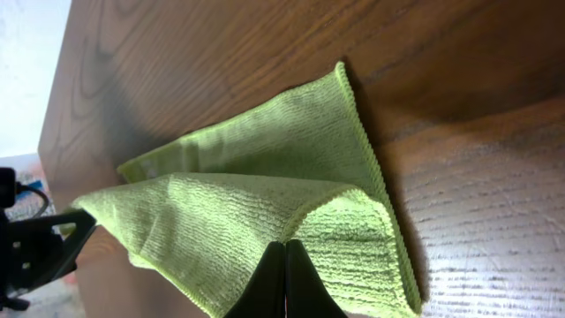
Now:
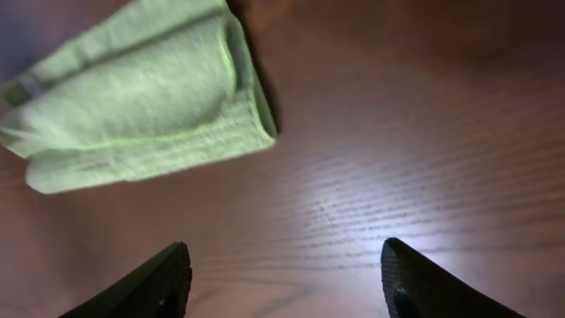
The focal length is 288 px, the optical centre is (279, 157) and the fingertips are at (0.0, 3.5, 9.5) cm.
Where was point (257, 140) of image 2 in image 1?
[395, 312]
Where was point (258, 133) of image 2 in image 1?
[398, 307]
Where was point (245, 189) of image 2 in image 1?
out of view
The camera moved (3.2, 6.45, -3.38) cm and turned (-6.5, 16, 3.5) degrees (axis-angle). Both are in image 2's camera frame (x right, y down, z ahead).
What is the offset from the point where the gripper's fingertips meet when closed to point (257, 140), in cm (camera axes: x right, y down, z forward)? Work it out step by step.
Match in image 1: (395, 312)
Lens distortion: small
Without the rotation = (395, 312) rotated by (6.5, -16, -3.5) degrees = (313, 259)
Disparity in y = 259 − 140 = 119 px
Pixels from centre = 259 − 157 = 102 px
Depth = (focal length × move down − pixels from centre × move ahead) ÷ disparity = (288 × 6.45 − 102 × (-3.38)) ÷ 119 = (1857.6 − (-344.76)) ÷ 119 = 2202.36 ÷ 119 = 18.5 cm
Right of the camera = (x − centre x) × depth ÷ focal length = (257 − 279) × 18.5 ÷ 288 = -1.4 cm
Down from the camera = (y − centre y) × depth ÷ focal length = (140 − 157) × 18.5 ÷ 288 = -1.1 cm
Offset = (right, down, depth) − fingertips = (-1.4, -1.1, 18.5) − (0.0, 3.5, 9.5) = (-1.4, -4.6, 9.0) cm
Would the fingertips close on that exact spot? no
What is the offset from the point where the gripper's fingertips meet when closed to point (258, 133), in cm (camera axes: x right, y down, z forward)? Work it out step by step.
Match in image 1: (398, 307)
Lens distortion: small
Without the rotation = (398, 307) rotated by (6.5, -16, -3.5) degrees = (315, 254)
Disparity in y = 254 − 133 = 121 px
Pixels from centre = 254 − 157 = 97 px
Depth = (focal length × move down − pixels from centre × move ahead) ÷ disparity = (288 × 6.45 − 97 × (-3.38)) ÷ 121 = (1857.6 − (-327.86)) ÷ 121 = 2185.46 ÷ 121 = 18.1 cm
Right of the camera = (x − centre x) × depth ÷ focal length = (258 − 279) × 18.1 ÷ 288 = -1.3 cm
Down from the camera = (y − centre y) × depth ÷ focal length = (133 − 157) × 18.1 ÷ 288 = -1.5 cm
Offset = (right, down, depth) − fingertips = (-1.3, -1.5, 18.1) − (0.0, 3.5, 9.5) = (-1.3, -5.0, 8.6) cm
Would the fingertips close on that exact spot? no
